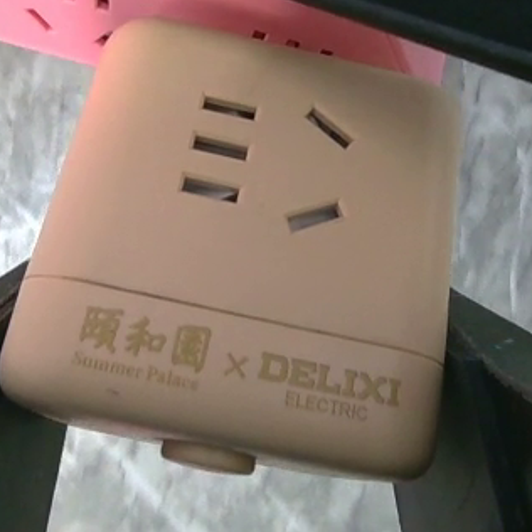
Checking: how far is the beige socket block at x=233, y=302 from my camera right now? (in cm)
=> Somewhere near 9 centimetres.
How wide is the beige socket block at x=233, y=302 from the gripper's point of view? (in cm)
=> Looks like 6 centimetres.
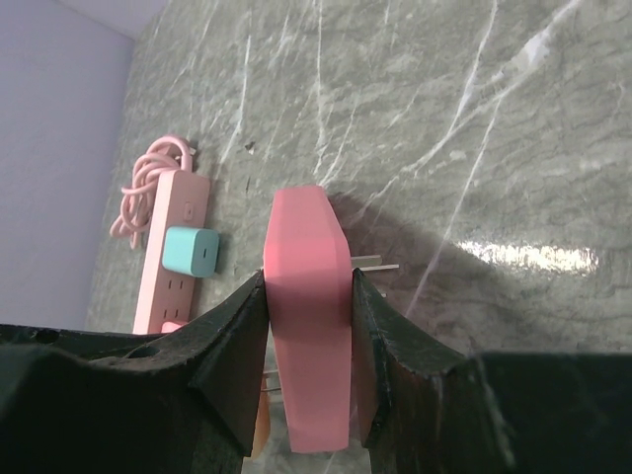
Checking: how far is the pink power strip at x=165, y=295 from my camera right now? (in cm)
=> Somewhere near 36 centimetres.
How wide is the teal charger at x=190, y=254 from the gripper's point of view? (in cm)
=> Looks like 5 centimetres.
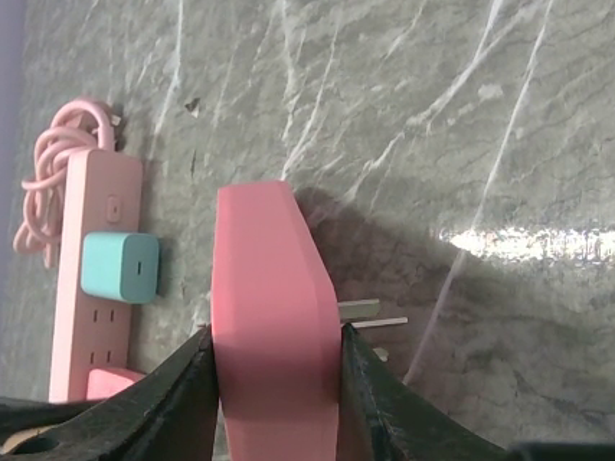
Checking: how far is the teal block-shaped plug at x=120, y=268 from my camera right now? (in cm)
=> Somewhere near 33 centimetres.
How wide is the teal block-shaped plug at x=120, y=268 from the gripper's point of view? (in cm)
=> Looks like 5 centimetres.
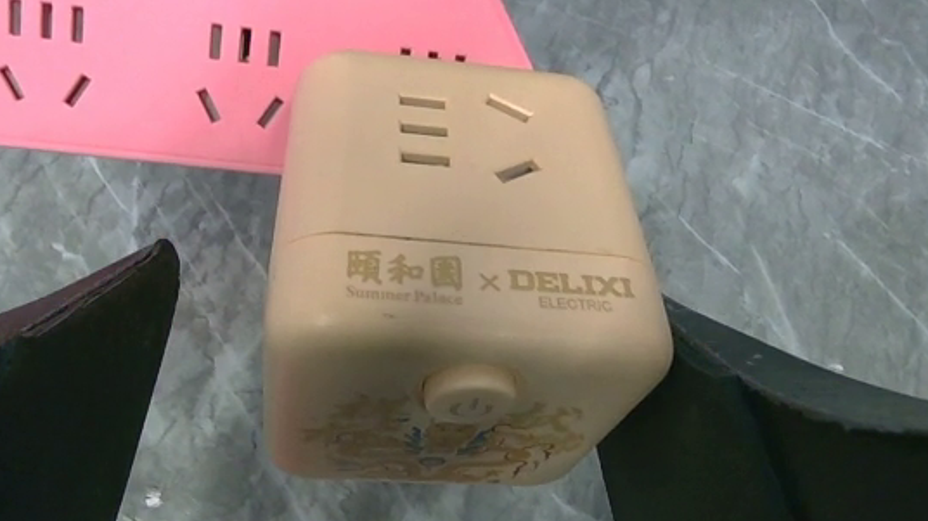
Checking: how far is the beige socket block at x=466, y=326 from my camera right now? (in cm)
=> Somewhere near 9 centimetres.
